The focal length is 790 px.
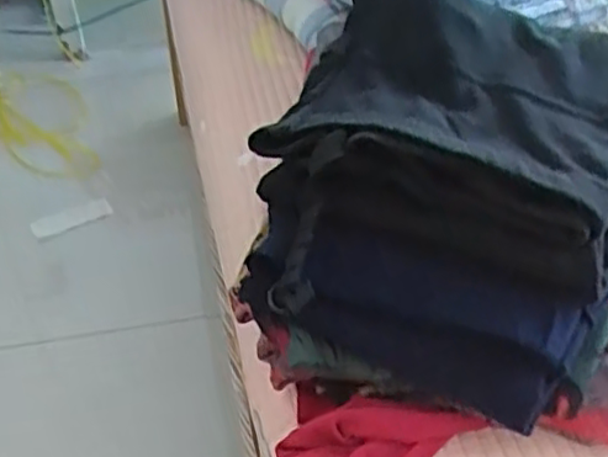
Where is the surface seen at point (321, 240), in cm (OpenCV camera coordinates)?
(0.9, 0.7, 42.2)

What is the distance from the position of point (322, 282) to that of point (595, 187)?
0.487 ft

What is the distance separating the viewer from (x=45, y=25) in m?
1.750

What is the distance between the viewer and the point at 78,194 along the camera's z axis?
1450 mm

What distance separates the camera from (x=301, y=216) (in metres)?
0.422

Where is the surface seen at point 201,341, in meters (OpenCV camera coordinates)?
(-0.150, 0.166, 1.142)

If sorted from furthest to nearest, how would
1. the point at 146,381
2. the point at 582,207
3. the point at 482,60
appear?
the point at 146,381 > the point at 482,60 > the point at 582,207

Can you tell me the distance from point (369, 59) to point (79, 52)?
4.504ft

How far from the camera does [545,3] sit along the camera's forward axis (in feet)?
2.362

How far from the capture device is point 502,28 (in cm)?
53.2

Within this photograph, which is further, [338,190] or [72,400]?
[72,400]

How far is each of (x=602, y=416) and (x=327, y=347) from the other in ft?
0.496

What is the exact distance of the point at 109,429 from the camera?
1.202 meters

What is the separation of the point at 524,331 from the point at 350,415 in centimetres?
9.8

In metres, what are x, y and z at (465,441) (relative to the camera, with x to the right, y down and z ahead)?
(0.087, 0.115, 0.424)

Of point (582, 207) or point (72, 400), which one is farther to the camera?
point (72, 400)

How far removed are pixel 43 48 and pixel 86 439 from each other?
989 mm

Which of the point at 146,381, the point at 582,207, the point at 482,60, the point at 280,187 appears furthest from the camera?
the point at 146,381

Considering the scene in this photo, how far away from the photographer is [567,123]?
466mm

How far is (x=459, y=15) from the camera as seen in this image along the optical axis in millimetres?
539

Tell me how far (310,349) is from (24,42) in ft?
5.432

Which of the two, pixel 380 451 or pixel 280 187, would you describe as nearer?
pixel 380 451

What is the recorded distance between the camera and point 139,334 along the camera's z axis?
3.794ft
